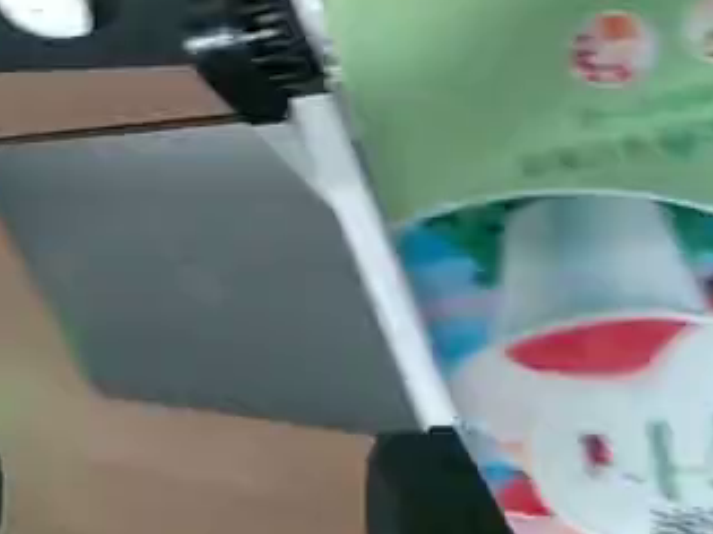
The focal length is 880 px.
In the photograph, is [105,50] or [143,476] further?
[143,476]

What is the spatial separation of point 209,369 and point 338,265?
0.495 ft

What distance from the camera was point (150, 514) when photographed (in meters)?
0.734

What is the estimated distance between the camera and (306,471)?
597 mm

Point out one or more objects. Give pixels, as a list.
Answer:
- book (686, 229)

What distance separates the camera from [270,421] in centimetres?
57.9

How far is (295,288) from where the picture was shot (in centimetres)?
48.6

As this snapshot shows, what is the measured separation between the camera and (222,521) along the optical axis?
0.688 metres

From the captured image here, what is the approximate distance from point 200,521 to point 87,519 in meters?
0.153

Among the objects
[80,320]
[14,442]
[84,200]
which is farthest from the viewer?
[14,442]

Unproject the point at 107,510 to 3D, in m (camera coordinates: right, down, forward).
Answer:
(-0.218, 0.212, 0.766)

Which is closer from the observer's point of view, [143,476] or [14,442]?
[143,476]

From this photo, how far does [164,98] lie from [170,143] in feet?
0.081

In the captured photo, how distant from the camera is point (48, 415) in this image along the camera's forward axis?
706mm

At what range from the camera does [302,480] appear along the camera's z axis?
606mm

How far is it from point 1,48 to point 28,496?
0.505 metres

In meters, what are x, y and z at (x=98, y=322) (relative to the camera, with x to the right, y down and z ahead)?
(-0.176, 0.038, 0.586)

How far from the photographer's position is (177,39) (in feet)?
1.369
